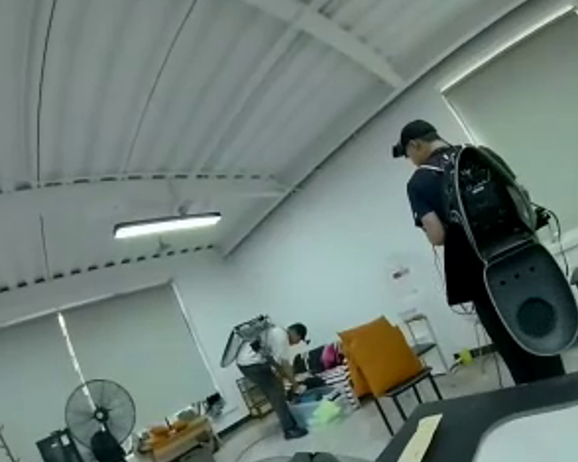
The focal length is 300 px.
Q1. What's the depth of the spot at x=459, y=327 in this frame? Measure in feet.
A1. Estimated at 8.6 feet.

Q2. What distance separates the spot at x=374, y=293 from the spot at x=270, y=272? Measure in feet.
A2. 5.8 feet

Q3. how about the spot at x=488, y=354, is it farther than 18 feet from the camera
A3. no

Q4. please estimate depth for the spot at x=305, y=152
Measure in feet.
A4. I'd estimate 12.2 feet.

